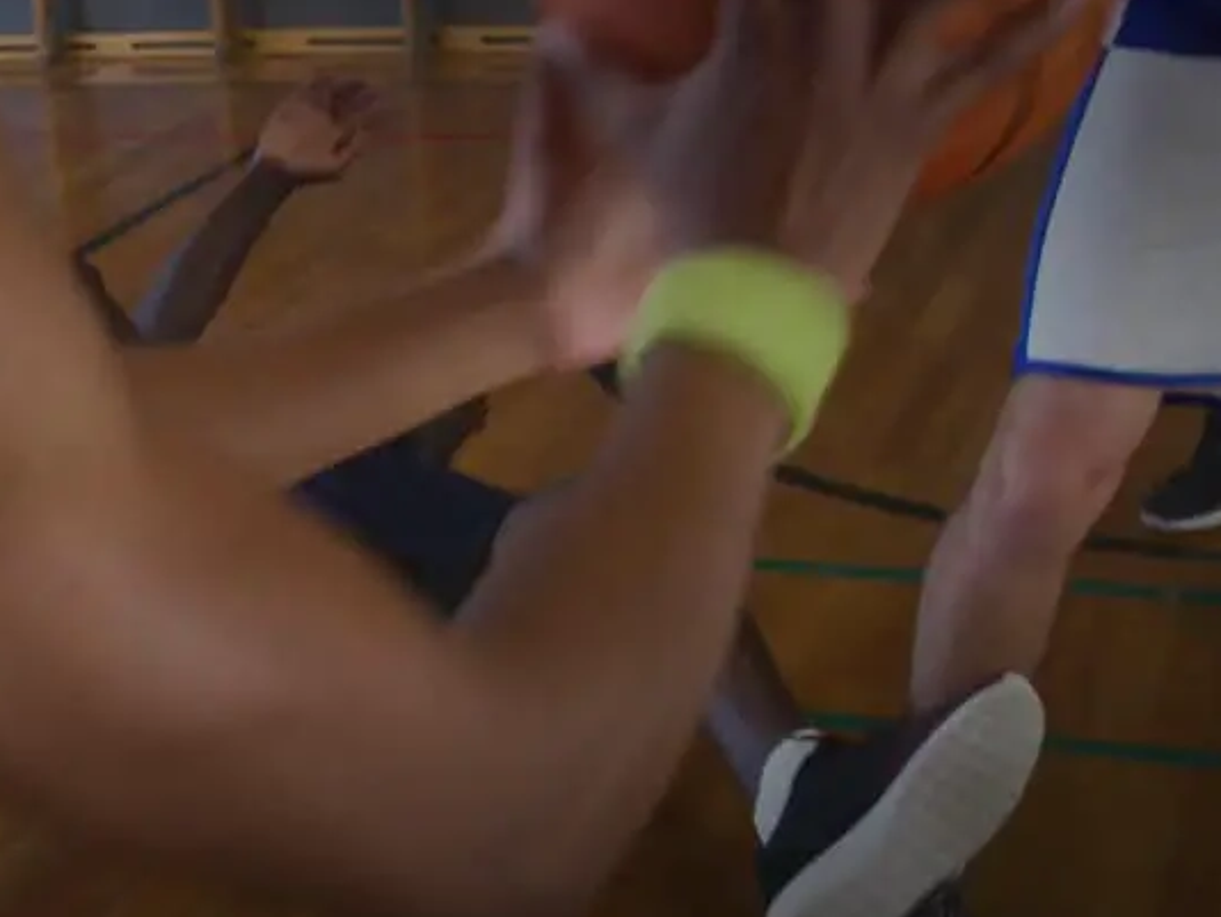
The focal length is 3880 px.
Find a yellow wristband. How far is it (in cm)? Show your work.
Pixel: (751, 321)
Endpoints: (652, 289), (842, 353)
Span in pixels = √((842 − 652)² + (353 − 289)²) = 200 px
Physical span ≈ 9.0 cm
Distance from the camera = focal length × physical span / span in pixels = 3880 × 9.0 / 200 = 174.6 cm
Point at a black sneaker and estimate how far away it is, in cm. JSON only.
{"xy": [886, 822], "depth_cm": 249.4}
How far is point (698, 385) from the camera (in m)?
1.722
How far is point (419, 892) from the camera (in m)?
1.601
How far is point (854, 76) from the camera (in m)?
1.793
